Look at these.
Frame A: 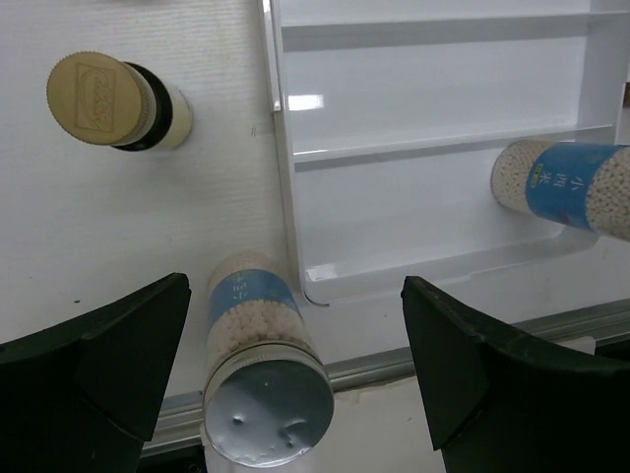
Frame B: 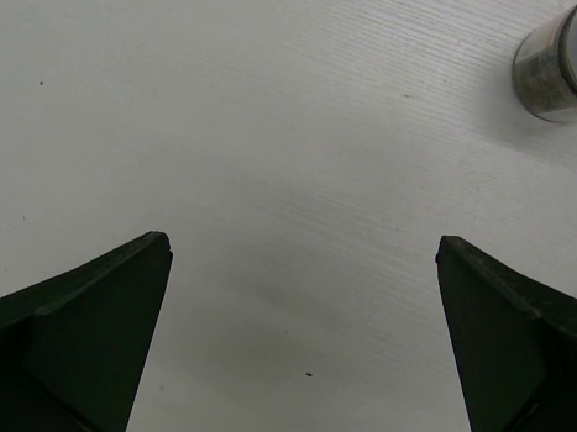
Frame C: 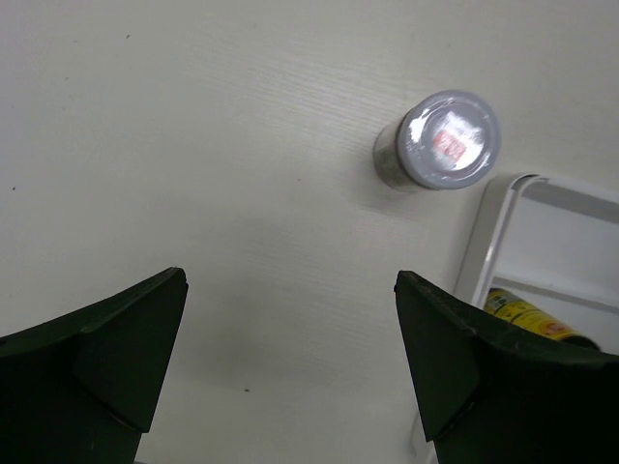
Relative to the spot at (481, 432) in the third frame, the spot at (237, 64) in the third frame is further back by 23.9cm.
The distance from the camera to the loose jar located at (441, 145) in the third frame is 23.4cm.
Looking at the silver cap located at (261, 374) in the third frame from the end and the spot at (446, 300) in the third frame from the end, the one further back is the silver cap located at (261, 374) in the third frame from the end.
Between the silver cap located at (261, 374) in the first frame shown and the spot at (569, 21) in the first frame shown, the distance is 35.4cm.
